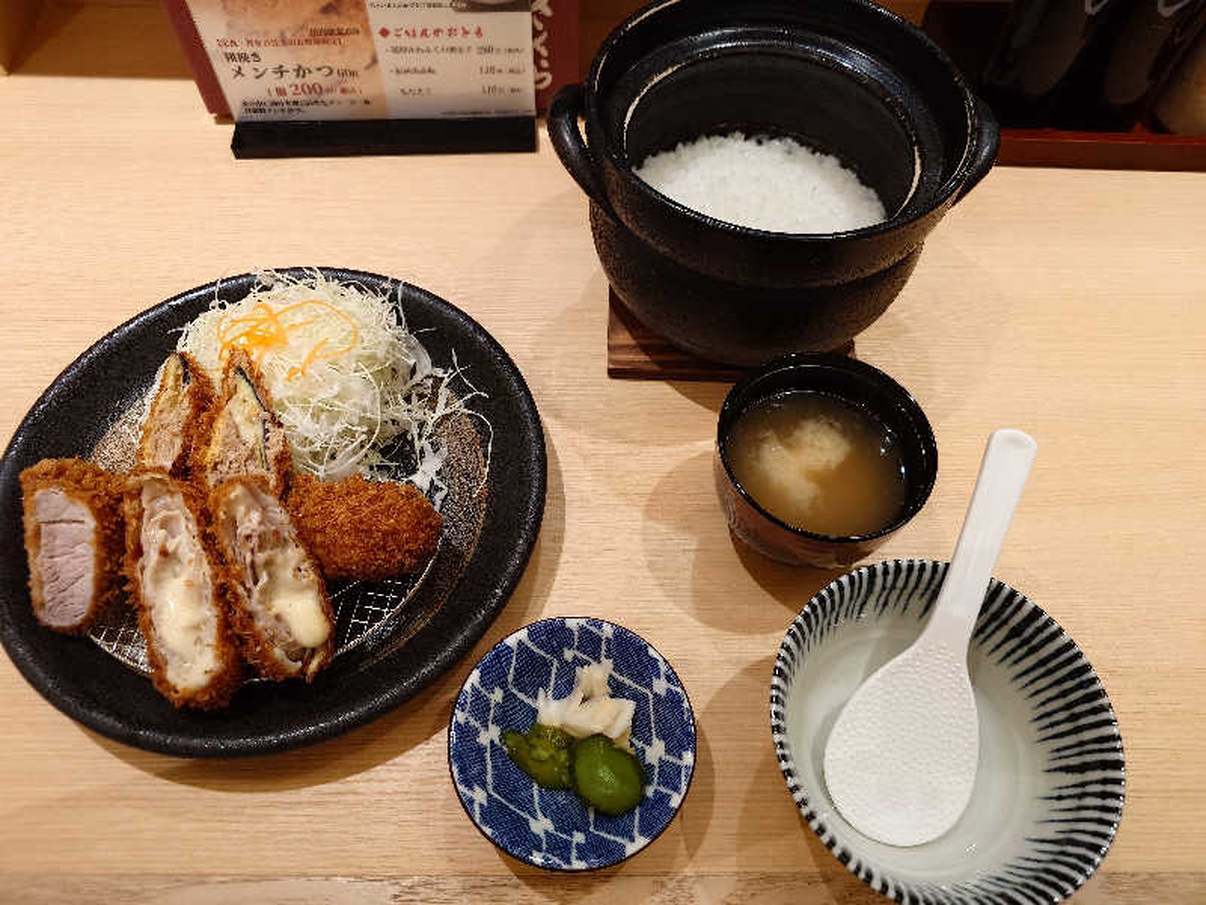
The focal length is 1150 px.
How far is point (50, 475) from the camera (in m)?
0.505
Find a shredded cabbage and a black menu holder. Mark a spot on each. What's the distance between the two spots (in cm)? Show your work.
Shredded cabbage: pixel (336, 374), depth ≈ 56.4 cm
Black menu holder: pixel (385, 138), depth ≈ 67.4 cm
Gap in the image plane ≈ 14.7 cm
Depth gap = 67.4 − 56.4 = 11.0 cm
Total distance = √(gap in the image plane² + depth gap²) = √(14.7² + 11.0²) = 18.4 cm
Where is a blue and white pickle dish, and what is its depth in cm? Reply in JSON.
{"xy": [514, 706], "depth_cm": 46.8}
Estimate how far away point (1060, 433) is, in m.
0.585
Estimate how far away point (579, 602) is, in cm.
52.2
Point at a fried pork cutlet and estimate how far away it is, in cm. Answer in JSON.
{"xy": [180, 593], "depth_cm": 49.3}
